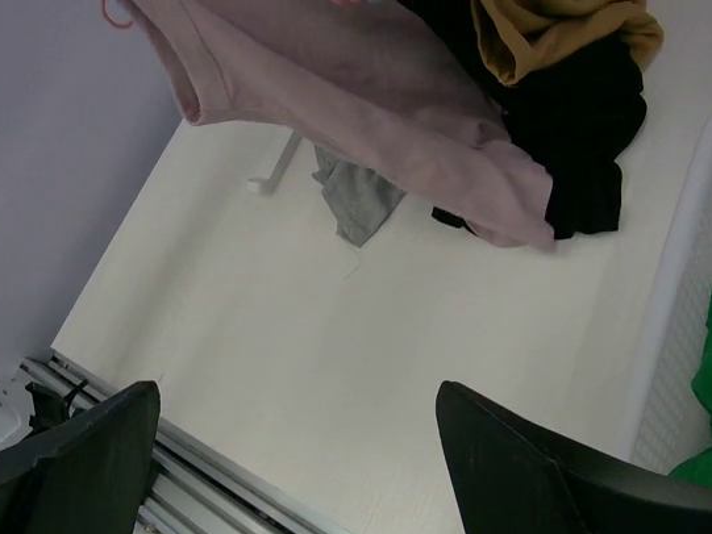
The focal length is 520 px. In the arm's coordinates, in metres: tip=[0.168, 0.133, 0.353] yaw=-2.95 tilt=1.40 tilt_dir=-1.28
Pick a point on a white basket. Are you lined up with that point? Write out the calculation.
White basket: pixel (667, 424)
Spot straight below the gripper: (517, 522)
Gap right in the image ~ 0.117 m
Gap up in the image ~ 0.048 m
Image right, in the arm's axes = (cos(yaw), sin(yaw)) = (cos(-2.95), sin(-2.95)) = (-0.982, -0.190)
Image up, in the arm's axes = (-sin(yaw), cos(yaw)) = (0.190, -0.982)
Move = gap right * image right + gap up * image up = 0.117 * (-0.982, -0.190) + 0.048 * (0.190, -0.982) = (-0.106, -0.069) m
Goal = tip + move = (0.168, 0.133) + (-0.106, -0.069) = (0.062, 0.064) m
Length of the move = sqrt((-0.106)**2 + (-0.069)**2) = 0.126 m
Lined up (within 0.02 m)? 0.126 >= 0.02, so no
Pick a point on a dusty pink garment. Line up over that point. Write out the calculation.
Dusty pink garment: pixel (359, 78)
Spot straight below the gripper: (517, 522)
Gap right in the image ~ -0.029 m
Gap up in the image ~ 0.351 m
Image right, in the arm's axes = (cos(yaw), sin(yaw)) = (cos(-2.95), sin(-2.95)) = (-0.982, -0.190)
Image up, in the arm's axes = (-sin(yaw), cos(yaw)) = (0.190, -0.982)
Move = gap right * image right + gap up * image up = -0.029 * (-0.982, -0.190) + 0.351 * (0.190, -0.982) = (0.095, -0.339) m
Goal = tip + move = (0.168, 0.133) + (0.095, -0.339) = (0.263, -0.206) m
Length of the move = sqrt(0.095**2 + (-0.339)**2) = 0.352 m
Lined up before the move (within 0.02 m)? 0.352 >= 0.02, so no
